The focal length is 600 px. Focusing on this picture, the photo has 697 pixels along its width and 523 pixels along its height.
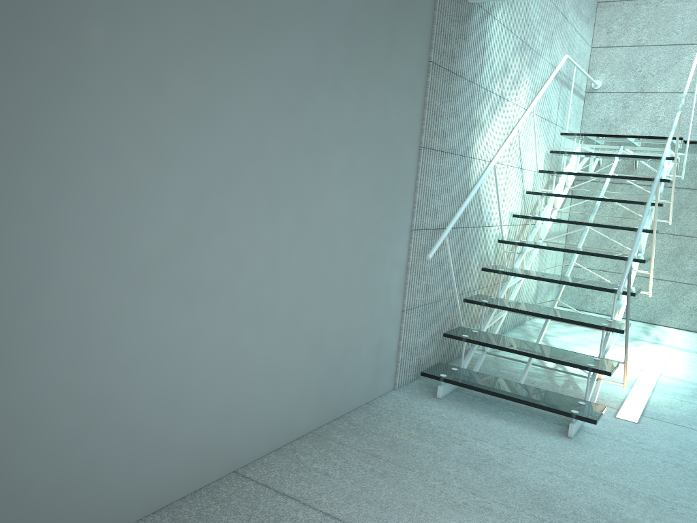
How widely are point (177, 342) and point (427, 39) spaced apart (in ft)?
6.08

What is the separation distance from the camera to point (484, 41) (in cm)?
340

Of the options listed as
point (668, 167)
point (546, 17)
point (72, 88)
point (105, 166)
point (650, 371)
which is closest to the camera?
point (72, 88)

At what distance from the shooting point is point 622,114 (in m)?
5.42

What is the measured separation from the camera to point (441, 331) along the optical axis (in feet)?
11.2

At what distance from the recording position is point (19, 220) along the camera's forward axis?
52.3 inches

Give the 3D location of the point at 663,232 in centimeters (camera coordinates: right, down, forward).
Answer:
(275, -7, 527)

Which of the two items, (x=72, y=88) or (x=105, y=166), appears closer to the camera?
(x=72, y=88)

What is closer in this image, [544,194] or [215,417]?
[215,417]

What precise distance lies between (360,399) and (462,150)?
146cm

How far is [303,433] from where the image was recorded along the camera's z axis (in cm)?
240

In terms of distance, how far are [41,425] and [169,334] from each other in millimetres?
409

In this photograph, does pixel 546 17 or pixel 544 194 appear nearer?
pixel 544 194

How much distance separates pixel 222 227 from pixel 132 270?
34cm

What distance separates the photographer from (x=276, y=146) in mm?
2023

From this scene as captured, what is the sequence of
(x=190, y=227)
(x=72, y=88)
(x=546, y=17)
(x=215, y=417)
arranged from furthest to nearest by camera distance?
(x=546, y=17) → (x=215, y=417) → (x=190, y=227) → (x=72, y=88)

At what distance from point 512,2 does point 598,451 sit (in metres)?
2.59

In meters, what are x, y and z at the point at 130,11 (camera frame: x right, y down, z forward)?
(-0.54, -0.57, 1.49)

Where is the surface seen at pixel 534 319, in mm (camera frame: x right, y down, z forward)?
(1562, 664, 5063)

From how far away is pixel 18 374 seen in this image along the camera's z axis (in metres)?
1.37

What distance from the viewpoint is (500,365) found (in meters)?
3.63

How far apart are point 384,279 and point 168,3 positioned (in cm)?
159

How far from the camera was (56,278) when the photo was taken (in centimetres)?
142
